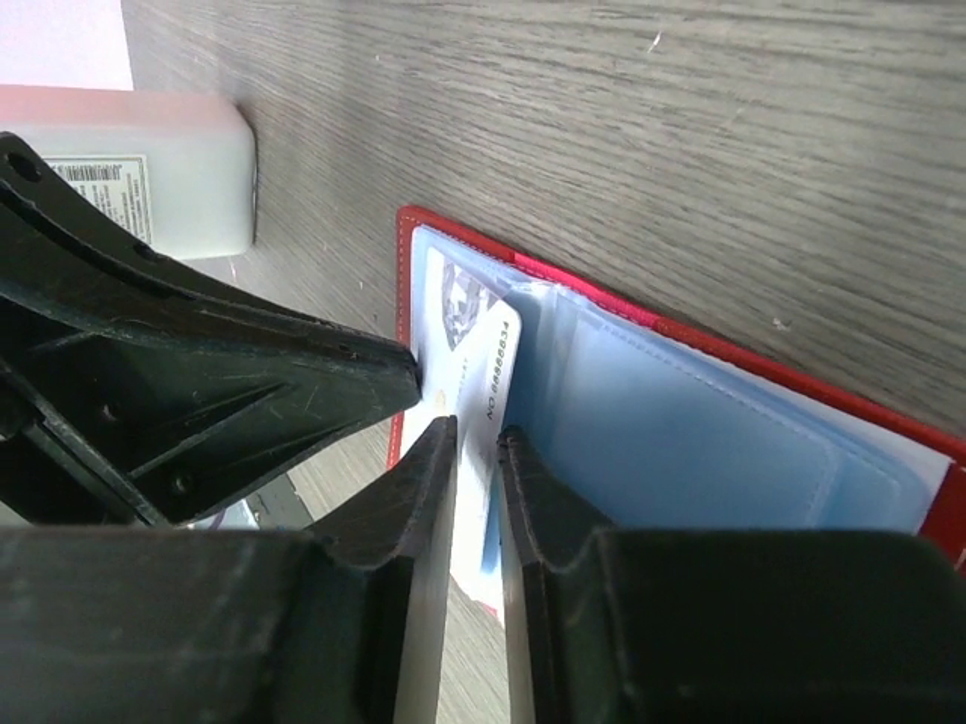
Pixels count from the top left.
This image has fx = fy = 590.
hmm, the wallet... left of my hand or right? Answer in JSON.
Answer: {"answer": "right"}
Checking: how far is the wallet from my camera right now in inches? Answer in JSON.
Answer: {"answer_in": 4.4}
